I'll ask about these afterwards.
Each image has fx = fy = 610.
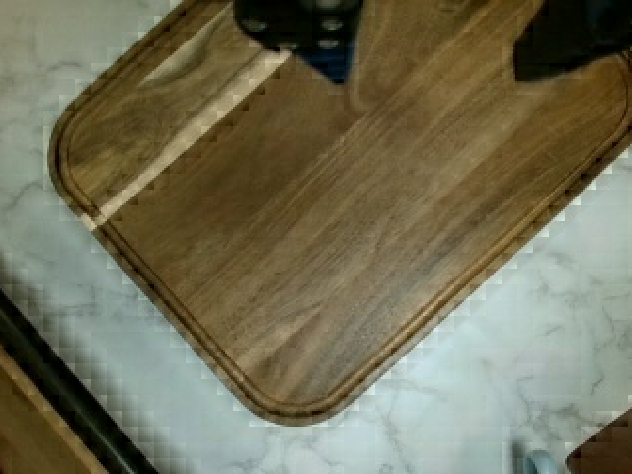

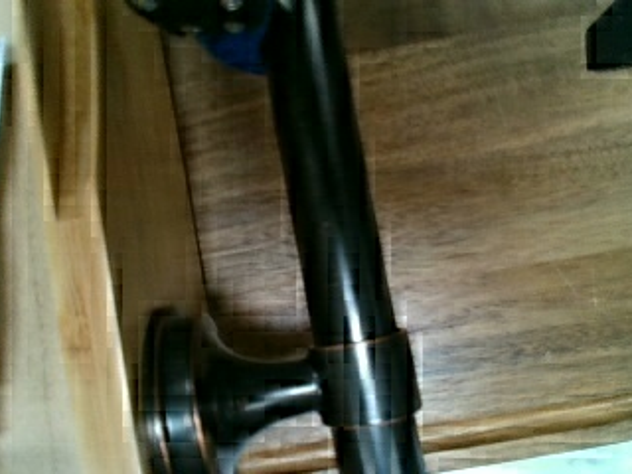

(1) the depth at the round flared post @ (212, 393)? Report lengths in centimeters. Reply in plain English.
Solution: From the lens, the round flared post @ (212, 393) is about 15.8cm away.
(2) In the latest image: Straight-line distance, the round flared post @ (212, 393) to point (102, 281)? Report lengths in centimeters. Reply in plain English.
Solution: The real-world distance between the round flared post @ (212, 393) and point (102, 281) is approximately 4.3cm.
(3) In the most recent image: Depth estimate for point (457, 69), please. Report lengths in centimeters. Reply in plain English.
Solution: The depth of point (457, 69) is 22.2cm.
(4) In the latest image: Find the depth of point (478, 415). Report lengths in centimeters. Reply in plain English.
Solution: Point (478, 415) has a depth from the camera of 21.7cm.
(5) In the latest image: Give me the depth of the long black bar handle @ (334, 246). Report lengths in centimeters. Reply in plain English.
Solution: From where the picture was taken, the long black bar handle @ (334, 246) is about 16.0cm away.
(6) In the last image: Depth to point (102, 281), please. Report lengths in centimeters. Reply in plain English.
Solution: Measured from the camera, point (102, 281) is 13.6cm away.
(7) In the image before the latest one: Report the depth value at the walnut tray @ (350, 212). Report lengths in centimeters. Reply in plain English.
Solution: The walnut tray @ (350, 212) appears at a camera distance of 45.4cm.
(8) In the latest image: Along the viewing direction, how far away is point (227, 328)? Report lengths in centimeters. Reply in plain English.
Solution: Point (227, 328) has a depth from the camera of 21.9cm.
